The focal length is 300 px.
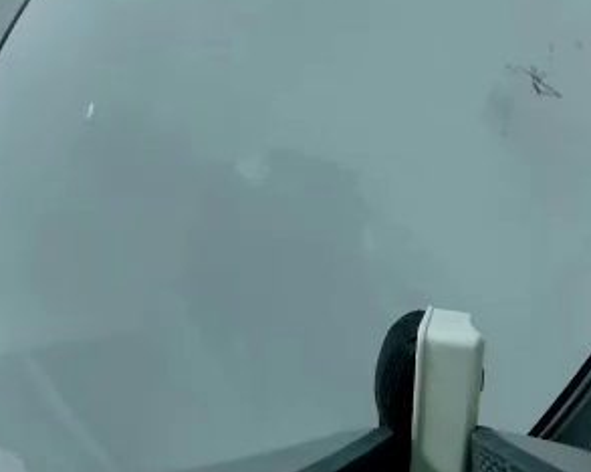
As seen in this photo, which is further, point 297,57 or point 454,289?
point 297,57

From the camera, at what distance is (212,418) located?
0.675ft

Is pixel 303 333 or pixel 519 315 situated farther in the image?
pixel 303 333

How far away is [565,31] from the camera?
5.24 inches

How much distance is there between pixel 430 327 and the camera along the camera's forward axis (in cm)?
8.6

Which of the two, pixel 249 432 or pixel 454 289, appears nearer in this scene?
pixel 454 289

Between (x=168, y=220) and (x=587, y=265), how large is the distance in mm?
272

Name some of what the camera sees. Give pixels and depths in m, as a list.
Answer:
- eraser (440, 444): 0.076 m
- board (251, 184): 0.200 m

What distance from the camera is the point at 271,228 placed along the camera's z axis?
0.193m

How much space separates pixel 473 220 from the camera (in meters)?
0.149

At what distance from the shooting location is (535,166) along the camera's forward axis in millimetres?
137

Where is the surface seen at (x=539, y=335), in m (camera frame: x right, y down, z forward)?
(0.135, 0.056, 0.128)

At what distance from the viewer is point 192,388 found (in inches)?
8.35

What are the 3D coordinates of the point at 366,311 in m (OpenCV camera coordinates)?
(0.038, 0.043, 0.168)

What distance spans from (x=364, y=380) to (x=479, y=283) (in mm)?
90

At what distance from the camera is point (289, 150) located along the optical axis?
0.192 metres

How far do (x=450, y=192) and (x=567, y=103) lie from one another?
0.319ft

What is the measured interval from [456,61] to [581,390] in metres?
0.221
